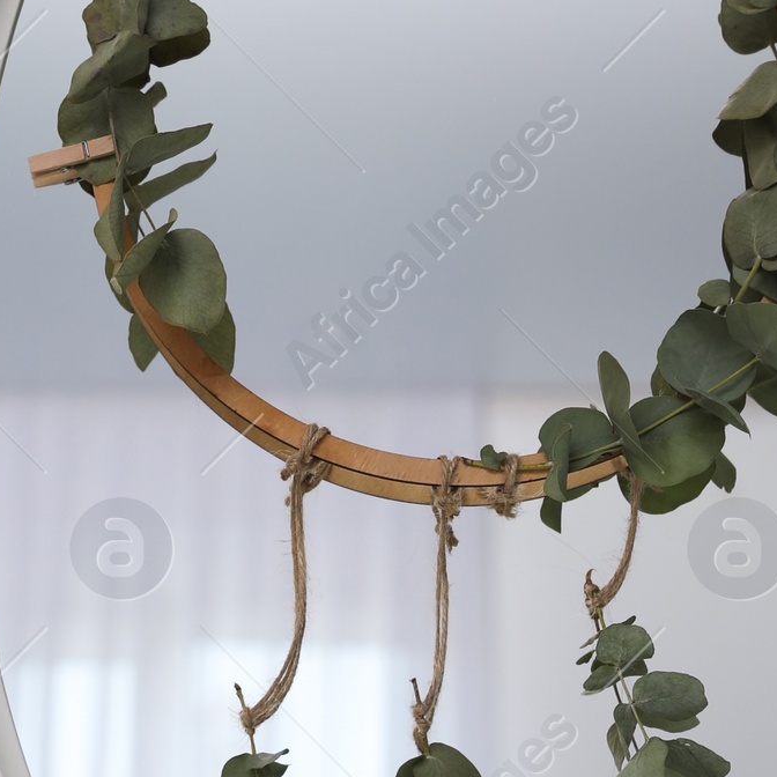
The depth of the oval mirror @ (456, 319) is 1.4 m.
From where the picture was taken, the surface at (453, 592) is about 1.4 m away.
In this image, the depth of the twine string @ (289, 664) is roughly 1.4 m.
Seen from the camera, the hanging wreath @ (622, 442) lies at a depth of 1.3 m.
The distance from the camera to the wooden embroidery hoop @ (269, 416) is 1.4 m.
From where the picture was taken, the surface at (688, 249) is about 1.4 m away.
The surface at (629, 475) appears at a camera distance of 1.4 m.
